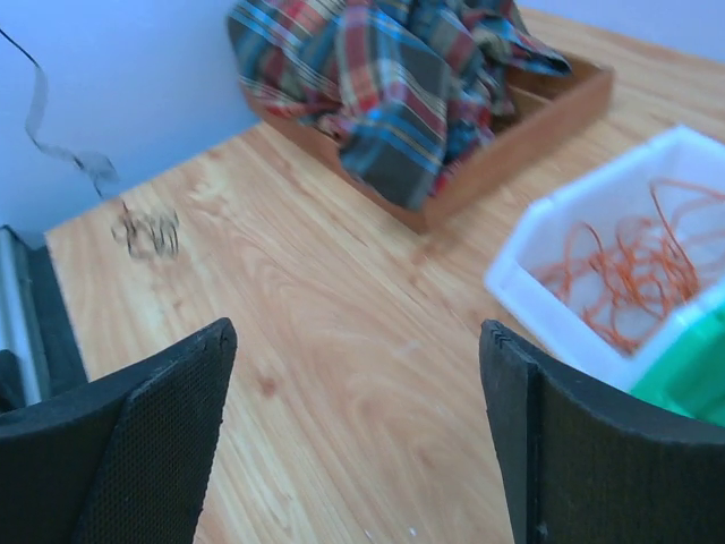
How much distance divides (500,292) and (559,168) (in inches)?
7.47

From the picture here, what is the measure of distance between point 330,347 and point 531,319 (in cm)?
15.0

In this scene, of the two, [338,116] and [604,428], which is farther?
[338,116]

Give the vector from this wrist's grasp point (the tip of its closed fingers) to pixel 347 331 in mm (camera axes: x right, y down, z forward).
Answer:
(-10, 28, 232)

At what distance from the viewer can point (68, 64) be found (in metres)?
0.513

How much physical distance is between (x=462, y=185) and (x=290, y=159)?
0.714 feet

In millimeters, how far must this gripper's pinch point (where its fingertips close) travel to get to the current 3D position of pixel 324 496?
195

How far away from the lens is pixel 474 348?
0.350 m

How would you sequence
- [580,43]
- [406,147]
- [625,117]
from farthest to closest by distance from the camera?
[580,43] → [625,117] → [406,147]

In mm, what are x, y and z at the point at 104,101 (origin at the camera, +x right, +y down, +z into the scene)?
(-288, -191, 549)

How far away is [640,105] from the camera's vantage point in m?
0.499

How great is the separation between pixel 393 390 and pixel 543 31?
1.820 feet

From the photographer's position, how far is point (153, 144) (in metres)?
0.599

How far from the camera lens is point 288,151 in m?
0.565

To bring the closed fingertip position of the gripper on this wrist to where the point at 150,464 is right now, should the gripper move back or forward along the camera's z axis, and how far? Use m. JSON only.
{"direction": "back", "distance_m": 0.056}

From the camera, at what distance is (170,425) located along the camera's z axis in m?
0.102

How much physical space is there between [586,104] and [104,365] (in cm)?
50.2

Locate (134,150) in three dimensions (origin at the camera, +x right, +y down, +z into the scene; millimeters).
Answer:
(-274, -146, 590)

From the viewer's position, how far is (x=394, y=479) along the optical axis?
0.300 meters

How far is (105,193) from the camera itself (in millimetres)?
601

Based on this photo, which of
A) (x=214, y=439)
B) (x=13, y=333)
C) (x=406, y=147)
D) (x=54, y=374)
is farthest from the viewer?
(x=13, y=333)

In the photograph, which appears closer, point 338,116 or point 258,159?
point 338,116

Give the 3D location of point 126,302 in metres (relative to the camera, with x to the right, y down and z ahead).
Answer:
(-0.215, 0.027, 0.450)

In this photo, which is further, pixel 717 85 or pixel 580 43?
pixel 580 43

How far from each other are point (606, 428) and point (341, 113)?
42.1 centimetres

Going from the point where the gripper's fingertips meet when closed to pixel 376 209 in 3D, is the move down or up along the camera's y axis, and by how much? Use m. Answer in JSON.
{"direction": "up", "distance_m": 0.079}

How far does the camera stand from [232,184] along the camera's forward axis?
0.542 meters
